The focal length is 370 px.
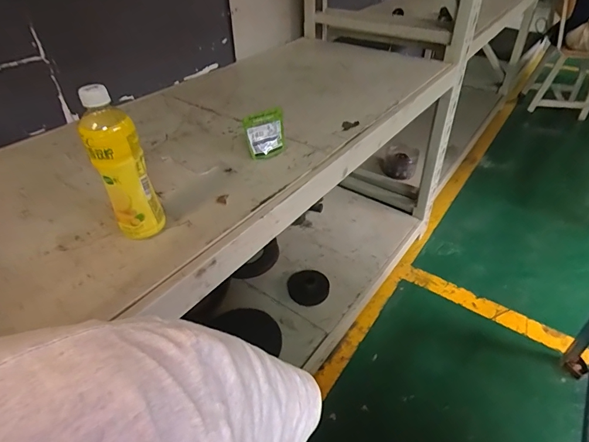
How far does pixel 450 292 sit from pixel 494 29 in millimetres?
1049

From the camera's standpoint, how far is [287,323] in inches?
48.25

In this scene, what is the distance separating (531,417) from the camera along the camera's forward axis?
3.425ft

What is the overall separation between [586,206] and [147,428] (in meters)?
2.164

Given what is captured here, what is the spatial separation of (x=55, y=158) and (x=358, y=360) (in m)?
1.003

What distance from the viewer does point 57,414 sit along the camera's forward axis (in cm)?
15.3

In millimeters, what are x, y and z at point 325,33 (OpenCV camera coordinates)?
(117, -700, 1380)

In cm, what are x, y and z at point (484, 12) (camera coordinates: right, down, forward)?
(105.5, -116.0, 201.0)

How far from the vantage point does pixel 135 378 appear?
0.576 feet

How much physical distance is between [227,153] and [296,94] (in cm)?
32.1

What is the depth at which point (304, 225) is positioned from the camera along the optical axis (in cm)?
153.8

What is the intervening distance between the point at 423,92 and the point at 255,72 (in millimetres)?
479

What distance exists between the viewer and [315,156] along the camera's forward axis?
743 mm

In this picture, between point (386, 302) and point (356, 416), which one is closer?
point (356, 416)

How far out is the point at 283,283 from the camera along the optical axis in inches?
52.20

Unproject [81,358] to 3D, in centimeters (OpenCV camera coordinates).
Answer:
(-9.3, 6.0, 17.0)

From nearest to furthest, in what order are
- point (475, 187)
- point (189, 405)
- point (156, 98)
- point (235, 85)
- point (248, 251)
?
point (189, 405)
point (248, 251)
point (156, 98)
point (235, 85)
point (475, 187)

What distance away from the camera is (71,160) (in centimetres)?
77.2

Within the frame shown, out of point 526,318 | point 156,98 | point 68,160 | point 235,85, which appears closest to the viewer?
point 68,160

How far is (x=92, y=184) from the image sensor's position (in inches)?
27.23

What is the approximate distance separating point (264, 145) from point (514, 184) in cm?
164.4

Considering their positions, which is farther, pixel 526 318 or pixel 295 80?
pixel 526 318

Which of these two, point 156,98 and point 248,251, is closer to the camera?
point 248,251
